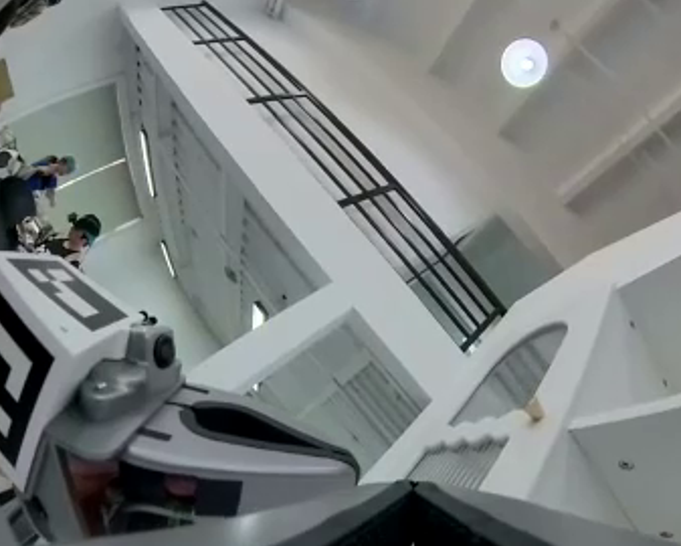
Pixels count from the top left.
What's the range from the camera to the surface at (192, 150), in centimetres?
=> 346.7
What's the straight distance from the surface at (637, 362) over to the knob at (532, 415), in centimetres?
=> 23.7
Which sits closer to the camera, the surface at (188, 332) or the knob at (532, 415), in this frame?
=> knob at (532, 415)
Could you check which is nearer to the camera, the surface at (136, 288) or the surface at (170, 352)?
=> surface at (170, 352)
Is it the surface at (637, 362) or the surface at (589, 534) that's closer to the camera?
=> surface at (589, 534)
